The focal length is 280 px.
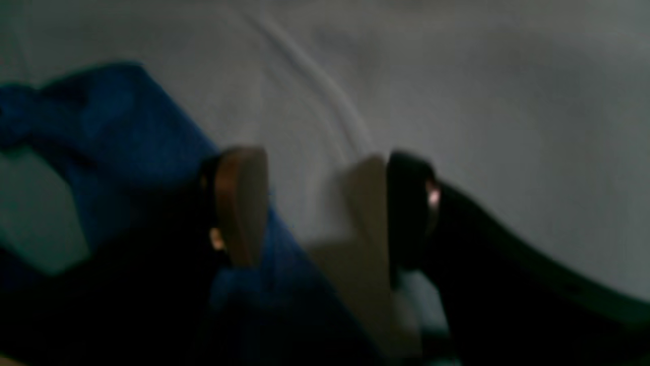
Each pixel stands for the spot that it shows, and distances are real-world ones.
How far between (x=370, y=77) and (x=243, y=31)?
2.85 inches

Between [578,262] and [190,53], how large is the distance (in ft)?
0.654

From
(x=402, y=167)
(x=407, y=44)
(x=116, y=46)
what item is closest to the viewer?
(x=402, y=167)

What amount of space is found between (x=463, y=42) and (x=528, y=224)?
0.246ft

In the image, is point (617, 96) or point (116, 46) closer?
point (617, 96)

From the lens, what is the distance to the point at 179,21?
0.154 meters

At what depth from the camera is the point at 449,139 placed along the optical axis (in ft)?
0.369

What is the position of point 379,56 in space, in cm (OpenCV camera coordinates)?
(2.4, -5.6, 12.2)

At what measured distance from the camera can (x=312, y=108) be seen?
13.1 cm

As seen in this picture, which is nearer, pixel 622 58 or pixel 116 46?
pixel 622 58

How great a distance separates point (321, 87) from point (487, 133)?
0.073m

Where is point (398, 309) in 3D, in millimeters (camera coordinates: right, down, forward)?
(30, 53, 116)

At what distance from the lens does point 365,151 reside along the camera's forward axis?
0.123m

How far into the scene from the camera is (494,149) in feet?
0.352

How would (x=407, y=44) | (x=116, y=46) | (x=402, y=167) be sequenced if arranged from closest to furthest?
(x=402, y=167)
(x=407, y=44)
(x=116, y=46)

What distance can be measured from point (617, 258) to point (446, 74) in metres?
0.089

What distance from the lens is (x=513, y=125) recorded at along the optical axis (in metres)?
0.106

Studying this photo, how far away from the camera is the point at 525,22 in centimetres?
10.5

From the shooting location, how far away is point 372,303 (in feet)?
0.394

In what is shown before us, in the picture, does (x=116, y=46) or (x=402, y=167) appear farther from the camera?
(x=116, y=46)

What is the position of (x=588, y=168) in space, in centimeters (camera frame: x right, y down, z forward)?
(9.4, -0.6, 9.8)

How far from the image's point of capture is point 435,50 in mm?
115

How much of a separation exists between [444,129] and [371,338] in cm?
9.2
